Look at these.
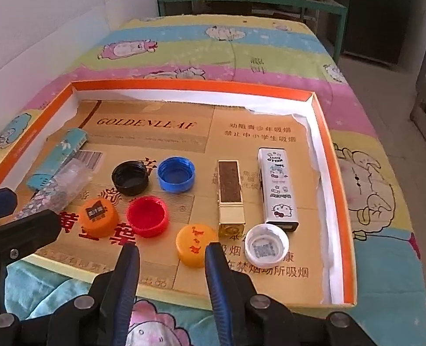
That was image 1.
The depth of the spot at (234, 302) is 3.2 inches.
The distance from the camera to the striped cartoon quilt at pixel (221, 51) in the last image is 17.4 inches.
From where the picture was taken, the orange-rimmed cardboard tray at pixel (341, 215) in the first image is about 7.0 inches away.
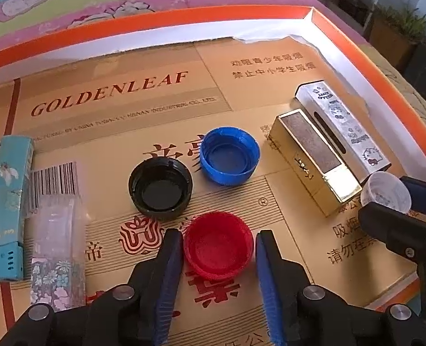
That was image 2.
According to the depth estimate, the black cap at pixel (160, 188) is 5.5 inches from the camera.
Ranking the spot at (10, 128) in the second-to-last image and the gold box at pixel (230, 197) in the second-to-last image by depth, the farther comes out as the spot at (10, 128) in the second-to-last image.
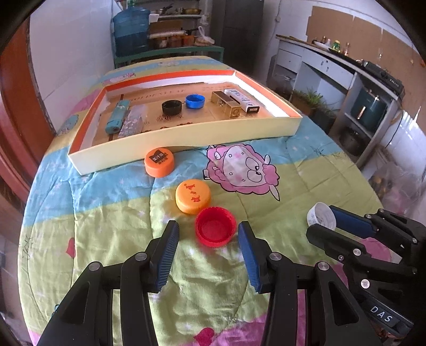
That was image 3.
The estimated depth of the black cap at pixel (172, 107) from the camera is 9.2 inches.
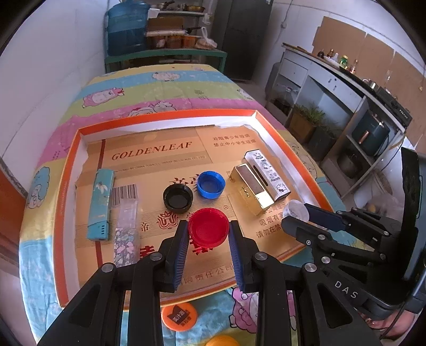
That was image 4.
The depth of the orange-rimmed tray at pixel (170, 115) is 9.0 inches.
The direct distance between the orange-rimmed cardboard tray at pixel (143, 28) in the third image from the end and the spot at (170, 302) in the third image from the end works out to 7.5 inches.
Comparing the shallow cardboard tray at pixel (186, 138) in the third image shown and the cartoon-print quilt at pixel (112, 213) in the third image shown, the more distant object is the shallow cardboard tray.
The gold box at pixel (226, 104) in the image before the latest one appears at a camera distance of 8.8 inches.
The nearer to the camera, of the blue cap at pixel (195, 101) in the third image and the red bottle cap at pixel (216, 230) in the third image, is the red bottle cap.
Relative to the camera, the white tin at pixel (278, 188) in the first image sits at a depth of 8.2 inches.
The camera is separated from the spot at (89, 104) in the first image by 12.5 inches.
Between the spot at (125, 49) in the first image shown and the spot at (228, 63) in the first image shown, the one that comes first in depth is the spot at (228, 63) in the first image shown.
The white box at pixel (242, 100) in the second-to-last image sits 9.8 inches from the camera.
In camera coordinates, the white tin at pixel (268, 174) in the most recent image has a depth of 8.0 inches.
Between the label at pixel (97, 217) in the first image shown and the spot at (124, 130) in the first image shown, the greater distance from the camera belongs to the spot at (124, 130) in the first image shown.
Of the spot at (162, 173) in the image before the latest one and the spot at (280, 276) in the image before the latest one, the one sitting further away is the spot at (162, 173) in the image before the latest one.
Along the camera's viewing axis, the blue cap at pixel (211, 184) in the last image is 7.4 inches out.
